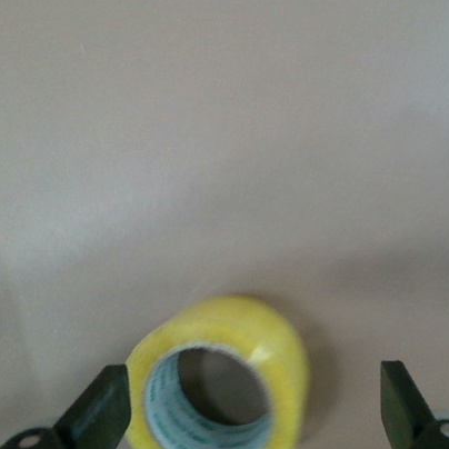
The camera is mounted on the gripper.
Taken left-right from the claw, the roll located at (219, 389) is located 34 millimetres left.
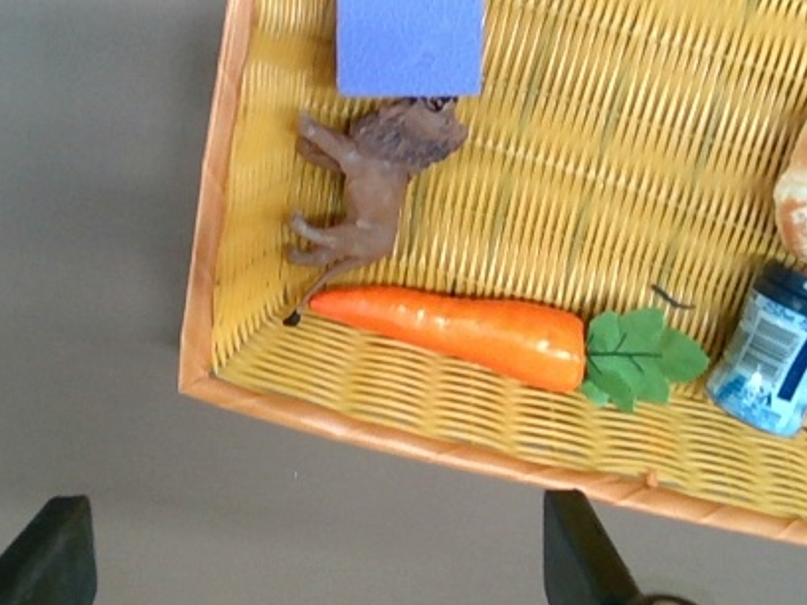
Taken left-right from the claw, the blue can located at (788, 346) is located 211 millimetres right.
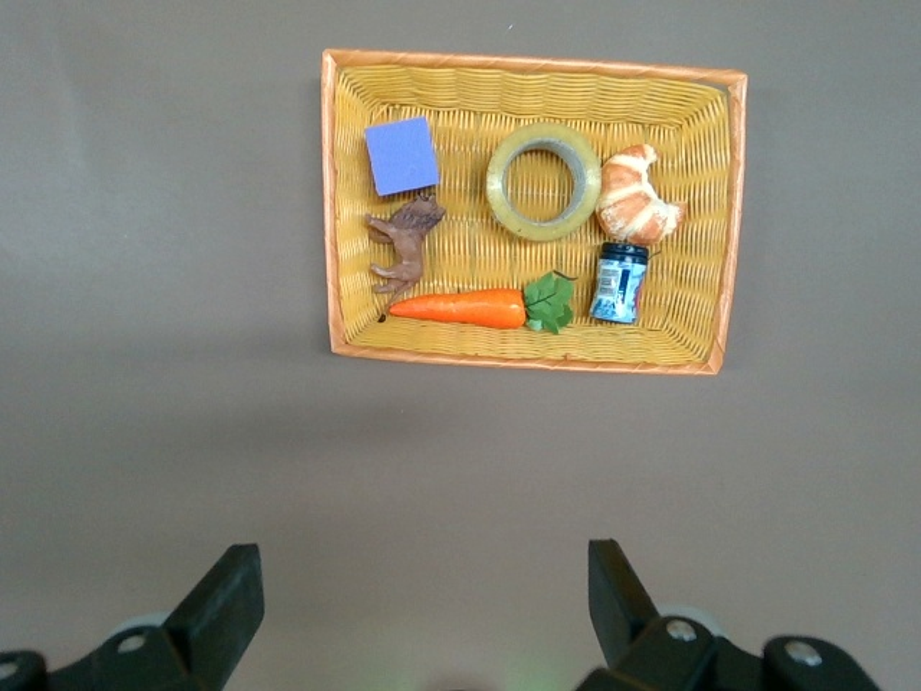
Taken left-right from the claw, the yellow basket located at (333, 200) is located 107 millimetres left.
